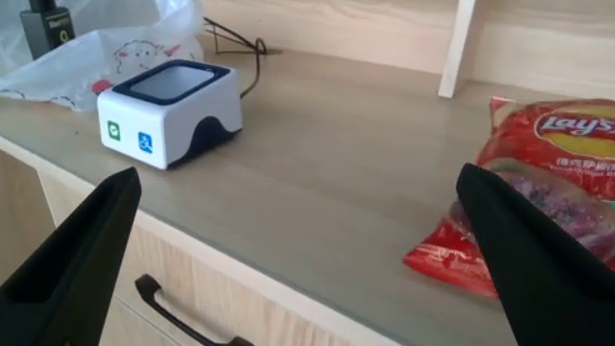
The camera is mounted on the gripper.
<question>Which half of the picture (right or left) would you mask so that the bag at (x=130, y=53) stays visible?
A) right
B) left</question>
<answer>A</answer>
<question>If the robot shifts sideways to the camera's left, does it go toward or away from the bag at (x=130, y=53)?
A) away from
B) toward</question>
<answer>B</answer>
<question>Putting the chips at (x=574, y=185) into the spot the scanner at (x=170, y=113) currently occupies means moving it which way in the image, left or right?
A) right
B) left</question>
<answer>B</answer>
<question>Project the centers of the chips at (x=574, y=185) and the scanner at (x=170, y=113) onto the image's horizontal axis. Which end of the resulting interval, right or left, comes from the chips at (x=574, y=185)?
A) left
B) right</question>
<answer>B</answer>
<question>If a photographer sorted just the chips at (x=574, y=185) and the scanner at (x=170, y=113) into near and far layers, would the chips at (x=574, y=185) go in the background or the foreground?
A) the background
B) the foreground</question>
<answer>B</answer>
